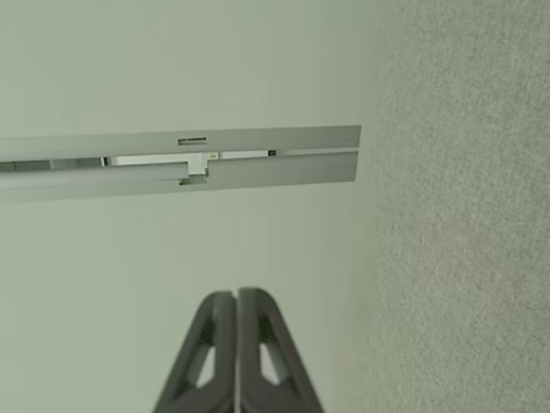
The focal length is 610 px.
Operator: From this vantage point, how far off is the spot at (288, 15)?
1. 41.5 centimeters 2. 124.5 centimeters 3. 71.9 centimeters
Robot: 3.
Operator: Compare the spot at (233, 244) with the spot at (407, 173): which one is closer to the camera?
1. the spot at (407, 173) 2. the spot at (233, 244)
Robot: 1.
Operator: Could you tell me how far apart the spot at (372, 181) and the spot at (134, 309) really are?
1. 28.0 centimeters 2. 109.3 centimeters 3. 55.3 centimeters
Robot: 3.
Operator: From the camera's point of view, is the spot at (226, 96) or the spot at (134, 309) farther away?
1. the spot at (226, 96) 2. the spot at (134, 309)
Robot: 2.
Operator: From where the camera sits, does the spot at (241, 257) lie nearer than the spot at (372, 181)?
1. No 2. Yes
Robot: 1.
